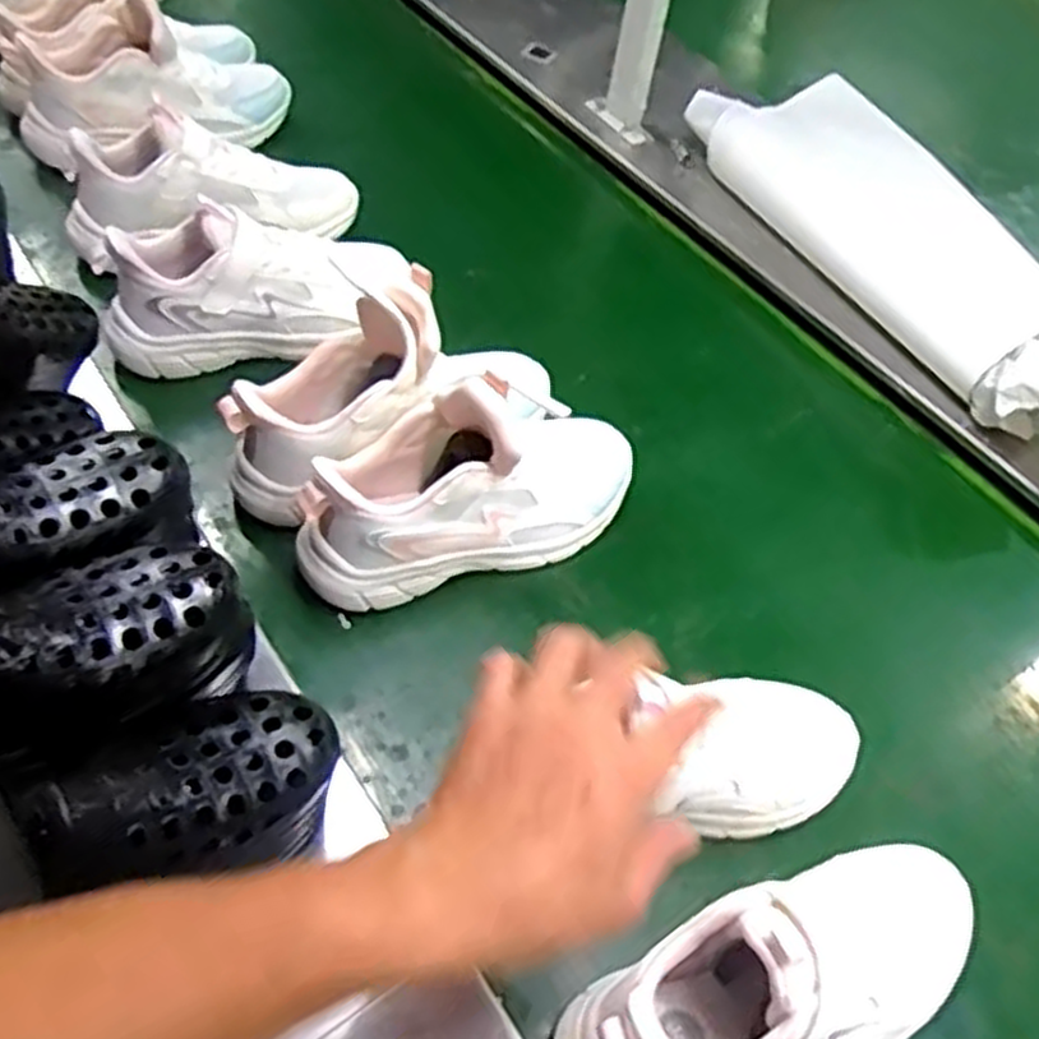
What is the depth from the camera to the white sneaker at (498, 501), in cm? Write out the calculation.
Edge pixels: (296, 540), (632, 448)
Physical size across the view ~ 23.6 cm
Apparent size = sqrt((632 - 296)**2 + (540 - 448)**2) = 348 px
Focal length ~ 960 px
Distance = focal length * physical size / apparent size = 960 * 23.6 / 348 = 65.1 cm
